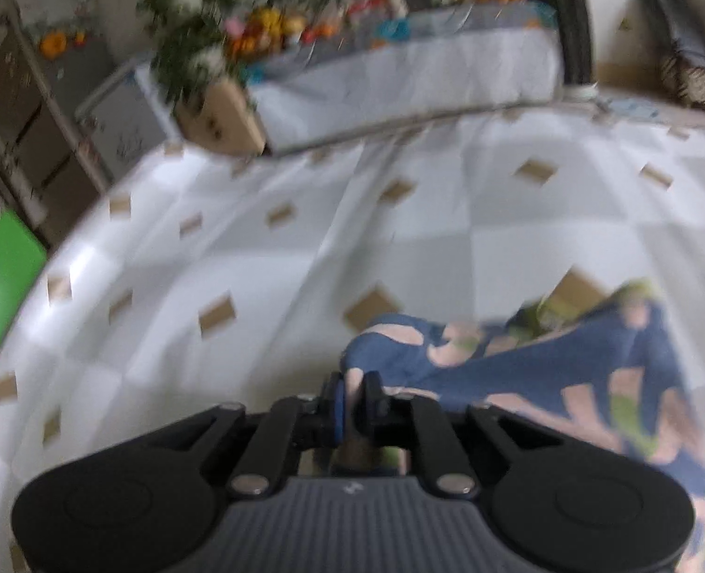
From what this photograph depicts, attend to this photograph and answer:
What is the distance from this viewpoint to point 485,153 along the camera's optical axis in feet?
1.329

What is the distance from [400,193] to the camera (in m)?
0.409

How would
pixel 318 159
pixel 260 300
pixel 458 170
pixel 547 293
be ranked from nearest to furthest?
pixel 547 293 → pixel 260 300 → pixel 458 170 → pixel 318 159

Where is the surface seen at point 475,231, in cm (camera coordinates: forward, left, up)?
(31.4, -11.7, 5.3)

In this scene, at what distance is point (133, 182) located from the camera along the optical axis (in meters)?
0.553

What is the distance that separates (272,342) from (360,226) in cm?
17.2

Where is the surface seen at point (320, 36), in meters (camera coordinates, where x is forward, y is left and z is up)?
(1.106, 0.125, 0.984)

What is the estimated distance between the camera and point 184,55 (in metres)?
1.064

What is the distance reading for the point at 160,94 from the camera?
116.8 cm

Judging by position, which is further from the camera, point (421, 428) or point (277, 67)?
point (277, 67)

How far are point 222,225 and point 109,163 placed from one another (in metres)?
1.477

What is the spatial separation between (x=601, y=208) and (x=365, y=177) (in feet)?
1.051

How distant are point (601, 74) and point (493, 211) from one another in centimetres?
164.3

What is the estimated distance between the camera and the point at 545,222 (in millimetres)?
289

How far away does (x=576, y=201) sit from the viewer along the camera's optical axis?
0.969 ft

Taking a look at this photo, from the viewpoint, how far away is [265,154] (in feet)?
4.557

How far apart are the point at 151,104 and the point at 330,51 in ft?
2.551

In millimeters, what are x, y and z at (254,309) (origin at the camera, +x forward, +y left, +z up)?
(341, 99, -23)

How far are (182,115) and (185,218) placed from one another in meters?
1.006

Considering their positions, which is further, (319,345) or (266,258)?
(266,258)

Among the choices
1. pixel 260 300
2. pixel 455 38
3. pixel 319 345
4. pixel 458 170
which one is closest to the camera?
pixel 319 345

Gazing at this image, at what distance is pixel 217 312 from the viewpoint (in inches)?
13.87

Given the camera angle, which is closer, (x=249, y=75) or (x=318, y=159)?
(x=318, y=159)
